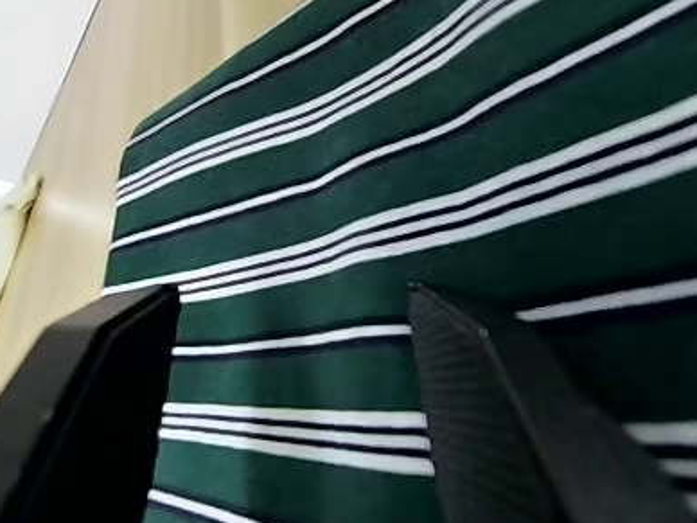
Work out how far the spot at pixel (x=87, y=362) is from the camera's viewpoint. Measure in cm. approx. 6.4 centimeters
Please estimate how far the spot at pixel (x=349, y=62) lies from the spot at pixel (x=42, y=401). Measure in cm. approx. 12.6 centimeters
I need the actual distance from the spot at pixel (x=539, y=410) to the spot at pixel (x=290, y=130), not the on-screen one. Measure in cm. approx. 12.4 centimeters
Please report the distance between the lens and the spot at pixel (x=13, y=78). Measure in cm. approx. 63.2 centimeters
